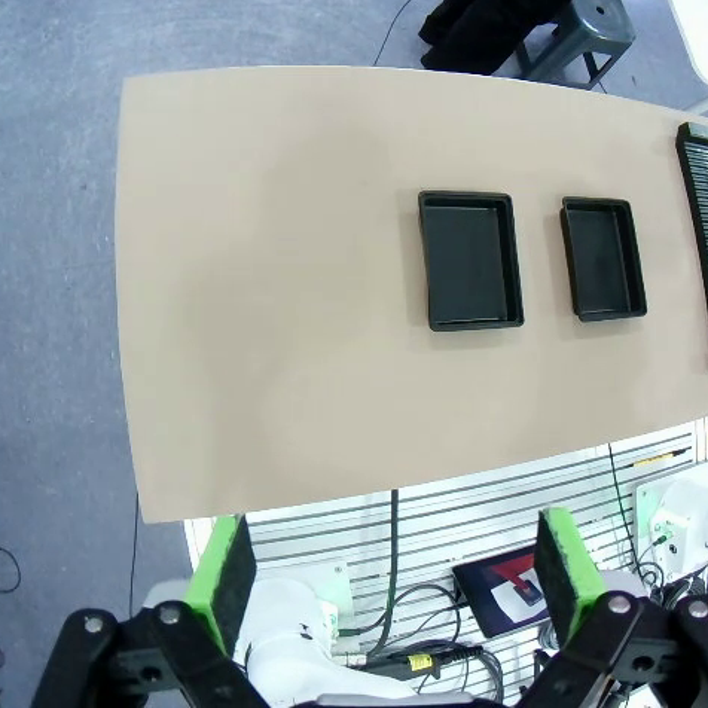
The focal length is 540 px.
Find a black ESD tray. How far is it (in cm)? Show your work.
Position in the image: (469, 235)
Edge pixels: (465, 193), (477, 328)
Span in pixels = √((477 − 465)² + (328 − 193)²) = 136 px
Physical span ≈ 18.7 cm
Distance from the camera = focal length × physical span / span in pixels = 540 × 18.7 / 136 = 74.2 cm
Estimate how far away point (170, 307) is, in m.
0.620
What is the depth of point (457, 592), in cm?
86.0
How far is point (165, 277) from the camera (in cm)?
61.9
